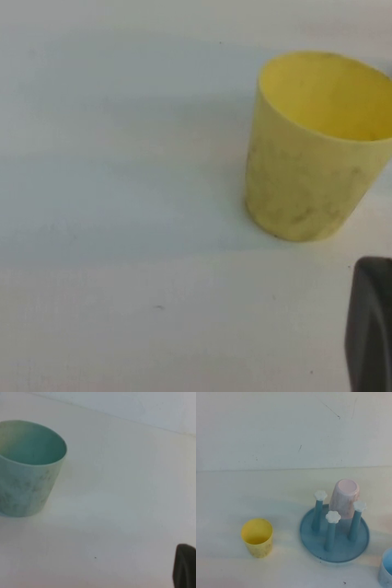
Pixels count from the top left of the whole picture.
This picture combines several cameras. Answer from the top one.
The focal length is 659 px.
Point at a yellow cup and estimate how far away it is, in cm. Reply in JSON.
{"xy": [324, 146], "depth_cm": 31.5}
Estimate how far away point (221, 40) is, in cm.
53.8
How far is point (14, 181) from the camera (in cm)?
39.0
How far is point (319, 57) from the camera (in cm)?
36.4
